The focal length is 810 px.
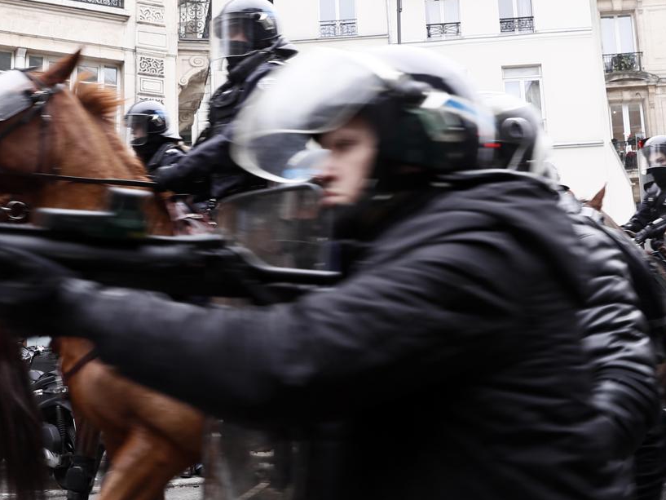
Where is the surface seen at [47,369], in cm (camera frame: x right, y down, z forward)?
(-341, 144, 975)

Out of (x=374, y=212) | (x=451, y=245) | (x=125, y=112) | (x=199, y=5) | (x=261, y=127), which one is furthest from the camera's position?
(x=199, y=5)

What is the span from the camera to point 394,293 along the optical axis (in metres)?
1.02

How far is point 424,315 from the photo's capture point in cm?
101

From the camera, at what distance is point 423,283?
102 centimetres

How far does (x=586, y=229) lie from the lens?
8.25 feet

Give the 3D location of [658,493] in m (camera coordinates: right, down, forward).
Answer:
(1.14, 0.85, 2.78)

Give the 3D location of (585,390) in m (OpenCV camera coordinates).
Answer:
(0.38, 0.21, 1.22)

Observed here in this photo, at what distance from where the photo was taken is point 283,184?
4.67ft

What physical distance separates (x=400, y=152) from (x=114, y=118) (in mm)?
2807

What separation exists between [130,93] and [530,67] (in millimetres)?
13156

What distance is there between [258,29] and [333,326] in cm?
339

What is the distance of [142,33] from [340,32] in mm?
9310

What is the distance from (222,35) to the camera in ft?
13.7

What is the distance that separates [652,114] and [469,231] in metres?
35.3

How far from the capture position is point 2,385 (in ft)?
12.3

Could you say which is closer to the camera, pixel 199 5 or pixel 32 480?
pixel 32 480

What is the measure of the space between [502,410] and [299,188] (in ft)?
1.62

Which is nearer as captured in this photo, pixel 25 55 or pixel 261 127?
pixel 261 127

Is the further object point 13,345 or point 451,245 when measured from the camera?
point 13,345

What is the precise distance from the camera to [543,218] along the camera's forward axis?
1.18 m

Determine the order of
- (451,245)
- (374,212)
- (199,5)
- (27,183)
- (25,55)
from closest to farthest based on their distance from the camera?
(451,245)
(374,212)
(27,183)
(25,55)
(199,5)

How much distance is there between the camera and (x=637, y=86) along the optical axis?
33.3 m
